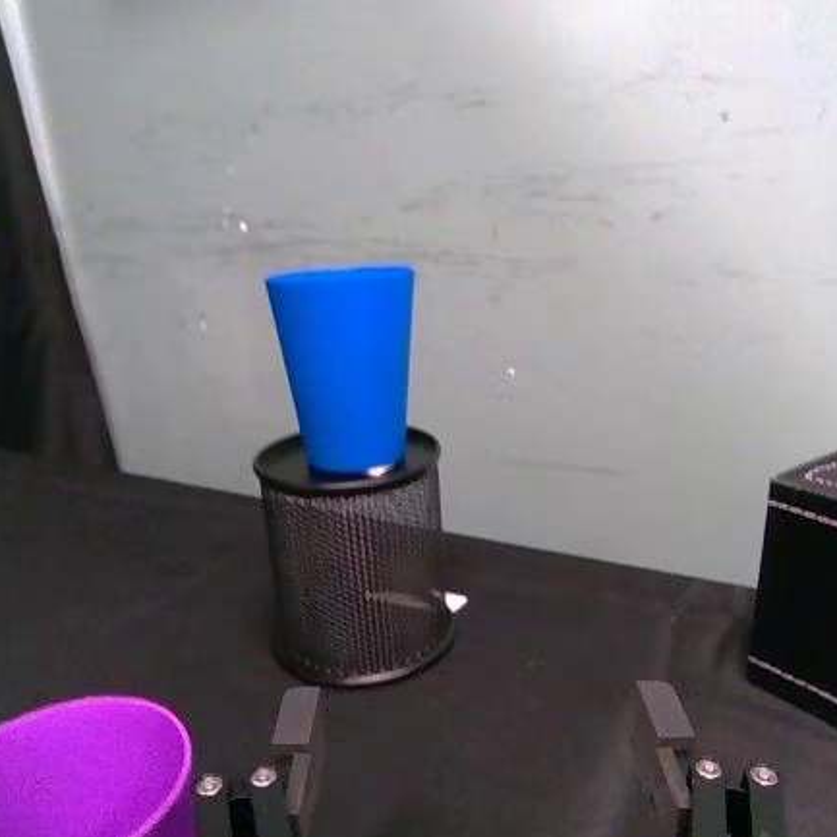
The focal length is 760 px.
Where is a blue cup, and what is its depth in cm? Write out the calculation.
Position in the image: (348, 370)
Endpoints: (287, 374), (408, 374)
Apparent span = 408 - 287 = 121 px
Real span ≈ 5.1 cm
Depth = focal length · real span / apparent span = 760 · 5.1 / 121 = 32.0 cm
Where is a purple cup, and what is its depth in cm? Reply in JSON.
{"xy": [47, 814], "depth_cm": 20.0}
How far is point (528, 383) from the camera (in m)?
0.728
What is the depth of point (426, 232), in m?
0.731
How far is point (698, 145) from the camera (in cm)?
58.4
